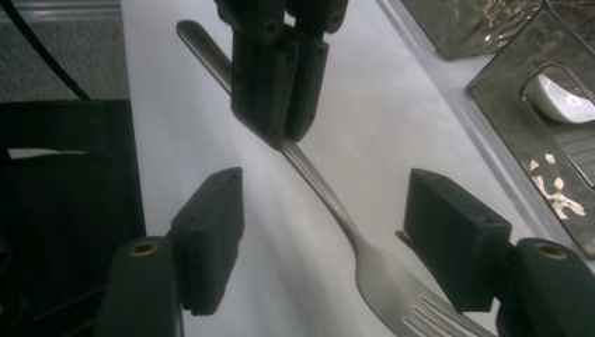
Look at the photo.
**Question:** At what distance from the camera does the fork near [330, 197] appear in inches?
**Answer:** 4.7

**Question:** In this picture, how far from the camera is the surface at [312, 155] in inches?
**Answer:** 7.5

**Question:** Determine the additional camera distance of the surface at [425, 38] over the surface at [156, 173]. Use inches.
**Answer:** 4.4

**Question:** camera to the surface at [442, 51] distance pls
Use inches.
**Answer:** 10.3

